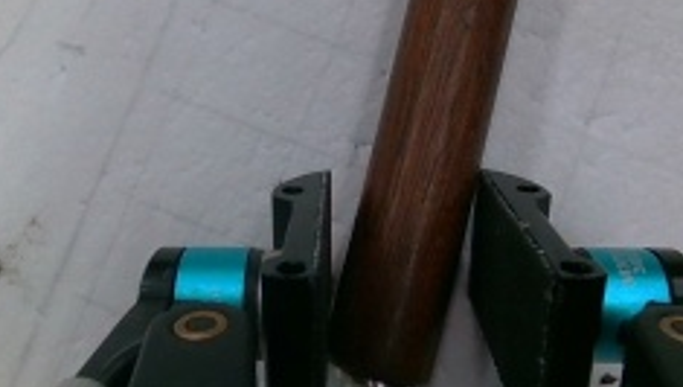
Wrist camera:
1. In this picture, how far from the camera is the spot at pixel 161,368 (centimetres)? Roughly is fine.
around 6 cm
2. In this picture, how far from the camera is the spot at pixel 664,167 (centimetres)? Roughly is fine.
around 11 cm
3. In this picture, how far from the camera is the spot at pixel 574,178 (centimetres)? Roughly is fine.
around 11 cm
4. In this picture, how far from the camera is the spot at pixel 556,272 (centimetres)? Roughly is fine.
around 7 cm
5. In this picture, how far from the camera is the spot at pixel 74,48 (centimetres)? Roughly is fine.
around 12 cm
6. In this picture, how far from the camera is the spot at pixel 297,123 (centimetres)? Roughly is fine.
around 11 cm
